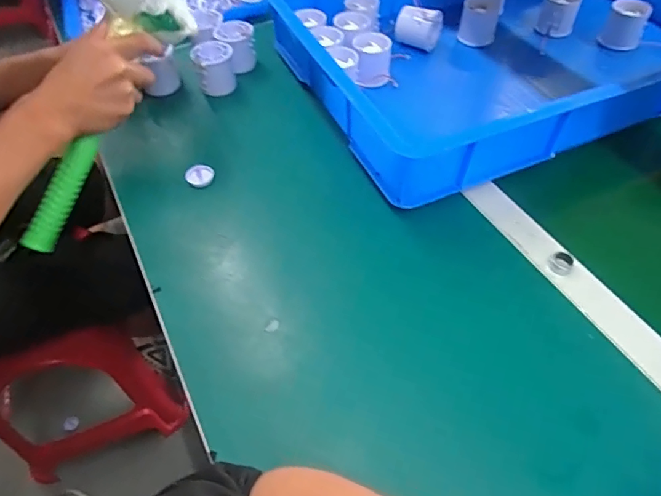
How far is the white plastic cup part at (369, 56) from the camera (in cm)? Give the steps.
Edge pixels: (372, 31), (372, 88)
Actual span: about 7.6 cm
Span in pixels = 88 - 31 = 57 px
Focal length: about 480 px
Depth = focal length * actual span / span in pixels = 480 * 7.6 / 57 = 64.0 cm
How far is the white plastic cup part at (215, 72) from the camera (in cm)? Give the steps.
Edge pixels: (213, 39), (213, 97)
Actual span: about 7.8 cm
Span in pixels = 97 - 39 = 58 px
Depth = focal length * actual span / span in pixels = 480 * 7.8 / 58 = 64.6 cm
